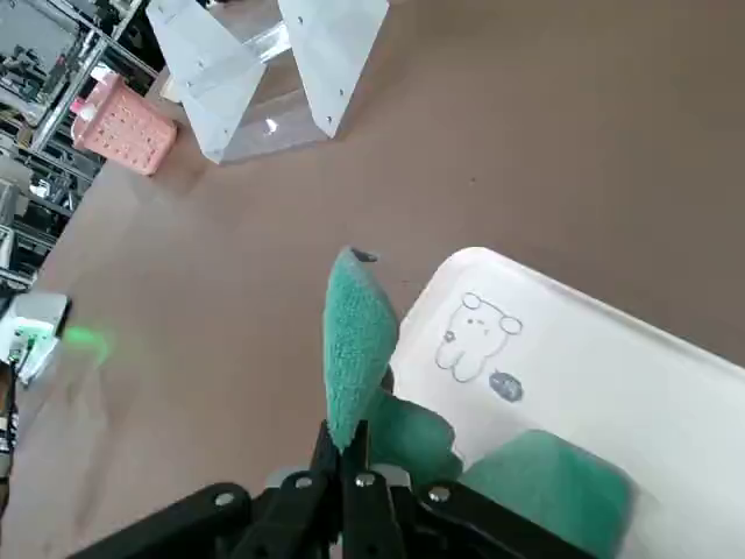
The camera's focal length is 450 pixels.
**Question:** Quick one: is the pink perforated plastic basket under 40 centimetres wide?
**Answer:** Yep.

